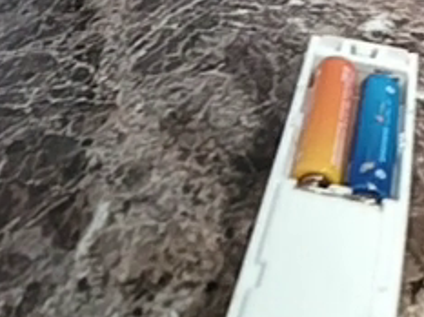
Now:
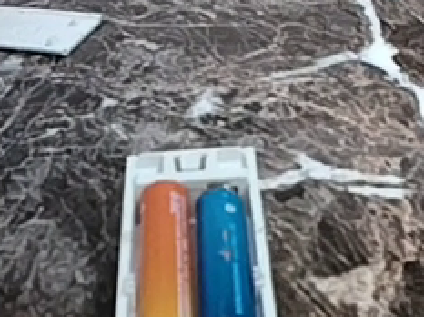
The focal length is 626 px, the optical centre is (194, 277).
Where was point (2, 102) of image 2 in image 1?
out of view
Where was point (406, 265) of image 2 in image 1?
out of view
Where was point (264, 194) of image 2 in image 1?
[413, 101]
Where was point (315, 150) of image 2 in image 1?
out of view
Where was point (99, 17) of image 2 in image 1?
out of view
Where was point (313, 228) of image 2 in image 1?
out of view
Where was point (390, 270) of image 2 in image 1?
out of view
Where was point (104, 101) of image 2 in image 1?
out of view
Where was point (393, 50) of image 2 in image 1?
out of view
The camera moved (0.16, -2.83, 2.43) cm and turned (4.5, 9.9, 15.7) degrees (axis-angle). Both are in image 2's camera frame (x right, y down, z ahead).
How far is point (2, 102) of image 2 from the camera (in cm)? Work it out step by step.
Match in image 1: out of view, so can't triangulate
Estimated depth ≈ 19.9 cm
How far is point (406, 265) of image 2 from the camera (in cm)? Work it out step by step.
Match in image 1: out of view, so can't triangulate
Estimated depth ≈ 14.2 cm
